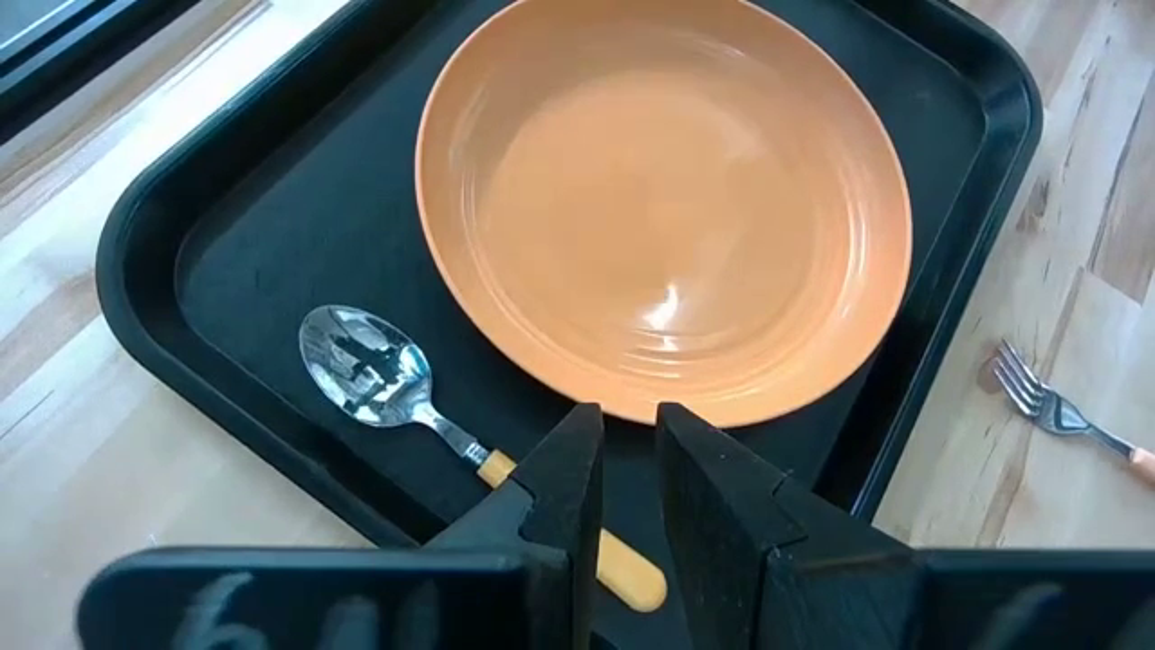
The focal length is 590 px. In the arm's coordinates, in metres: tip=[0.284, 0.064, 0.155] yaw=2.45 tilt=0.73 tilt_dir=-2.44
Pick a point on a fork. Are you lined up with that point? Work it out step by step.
Fork: at (1049, 408)
Going straight down, the gripper lands at: (550, 503)
Gap right in the image ≈ 0.276 m
Gap up in the image ≈ 0.051 m
Image right, in the arm's axes = (cos(yaw), sin(yaw)) = (cos(2.45), sin(2.45)) = (-0.770, 0.638)
Image up, in the arm's axes = (-sin(yaw), cos(yaw)) = (-0.638, -0.770)
Move = gap right × image right + gap up × image up = 0.276 × (-0.770, 0.638) + 0.051 × (-0.638, -0.770) = (-0.245, 0.137) m
Goal = tip + move = (0.284, 0.064) + (-0.245, 0.137) = (0.039, 0.201) m
Length of the move = √((-0.245)² + 0.137²) = 0.281 m
Lined up (within 0.02 m)? 0.281 ≥ 0.02, so no
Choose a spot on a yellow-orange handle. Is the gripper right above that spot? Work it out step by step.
Yellow-orange handle: at (632, 576)
Going straight down, the gripper lands at: (550, 503)
Gap right in the image ≈ 0.035 m
Gap up in the image ≈ -0.031 m
Image right, in the arm's axes = (cos(yaw), sin(yaw)) = (cos(2.45), sin(2.45)) = (-0.770, 0.638)
Image up, in the arm's axes = (-sin(yaw), cos(yaw)) = (-0.638, -0.770)
Move = gap right × image right + gap up × image up = 0.035 × (-0.770, 0.638) + (-0.031) × (-0.638, -0.770) = (-0.007, 0.046) m
Goal = tip + move = (0.284, 0.064) + (-0.007, 0.046) = (0.277, 0.110) m
Length of the move = √((-0.007)² + 0.046²) = 0.047 m
Lined up (within 0.02 m)? 0.047 ≥ 0.02, so no
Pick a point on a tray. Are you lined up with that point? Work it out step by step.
Tray: at (262, 228)
Going straight down, the gripper lands at: (550, 503)
Gap right in the image ≈ -0.142 m
Gap up in the image ≈ 0.125 m
Image right, in the arm's axes = (cos(yaw), sin(yaw)) = (cos(2.45), sin(2.45)) = (-0.770, 0.638)
Image up, in the arm's axes = (-sin(yaw), cos(yaw)) = (-0.638, -0.770)
Move = gap right × image right + gap up × image up = -0.142 × (-0.770, 0.638) + 0.125 × (-0.638, -0.770) = (0.030, -0.187) m
Goal = tip + move = (0.284, 0.064) + (0.030, -0.187) = (0.314, -0.123) m
Length of the move = √(0.030² + (-0.187)²) = 0.189 m
Lined up (within 0.02 m)? 0.189 ≥ 0.02, so no
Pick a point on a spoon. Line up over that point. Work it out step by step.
Spoon: at (370, 371)
Going straight down, the gripper lands at: (550, 503)
Gap right in the image ≈ -0.081 m
Gap up in the image ≈ 0.052 m
Image right, in the arm's axes = (cos(yaw), sin(yaw)) = (cos(2.45), sin(2.45)) = (-0.770, 0.638)
Image up, in the arm's axes = (-sin(yaw), cos(yaw)) = (-0.638, -0.770)
Move = gap right × image right + gap up × image up = -0.081 × (-0.770, 0.638) + 0.052 × (-0.638, -0.770) = (0.029, -0.092) m
Goal = tip + move = (0.284, 0.064) + (0.029, -0.092) = (0.313, -0.028) m
Length of the move = √(0.029² + (-0.092)²) = 0.096 m
Lined up to begin with (within 0.02 m)? 0.096 ≥ 0.02, so no
